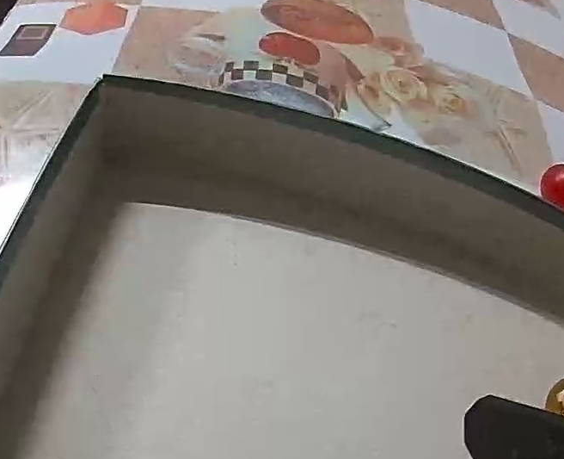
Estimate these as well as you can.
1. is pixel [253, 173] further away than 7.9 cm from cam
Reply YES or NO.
YES
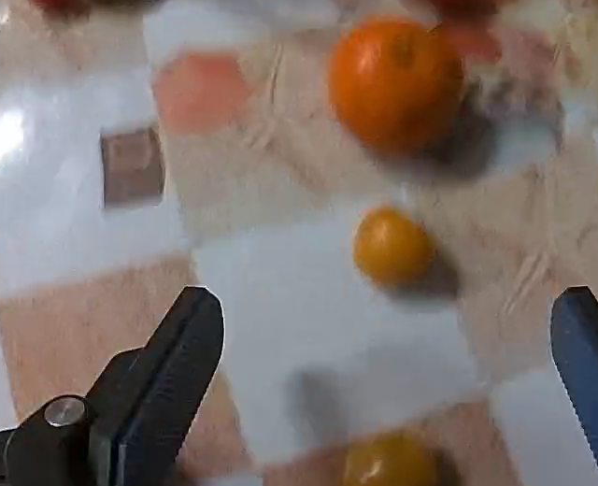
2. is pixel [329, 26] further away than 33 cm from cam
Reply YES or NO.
NO
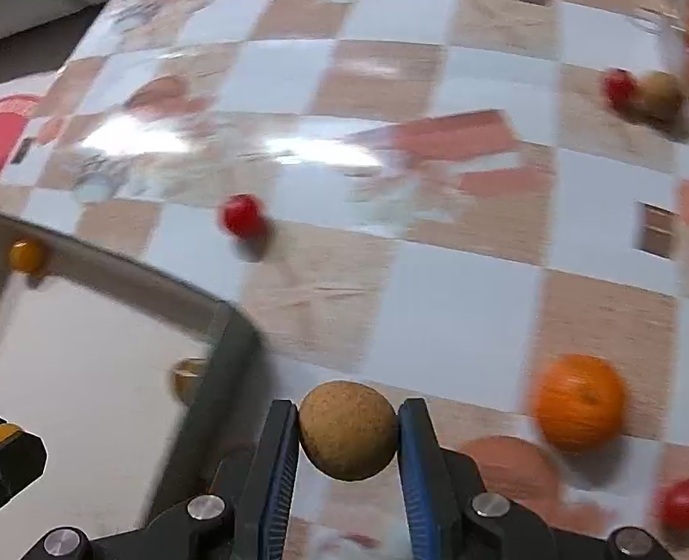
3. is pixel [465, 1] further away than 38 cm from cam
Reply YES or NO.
NO
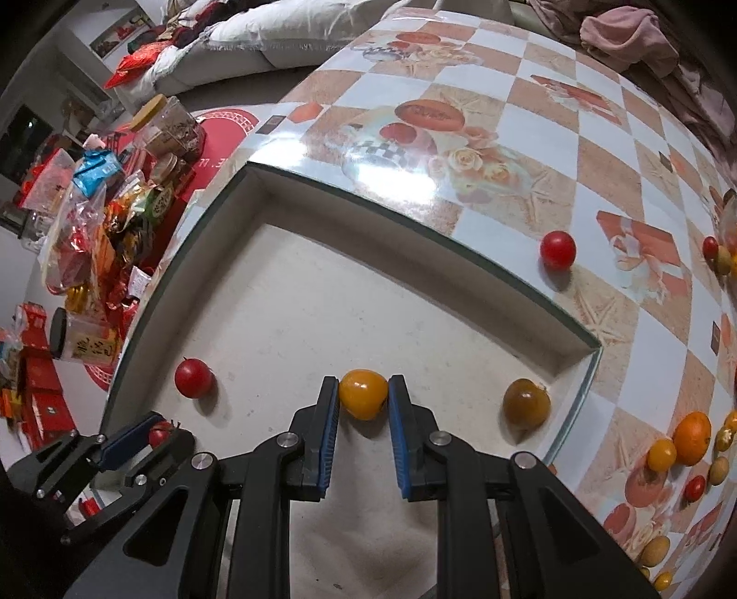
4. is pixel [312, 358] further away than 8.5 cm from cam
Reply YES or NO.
YES
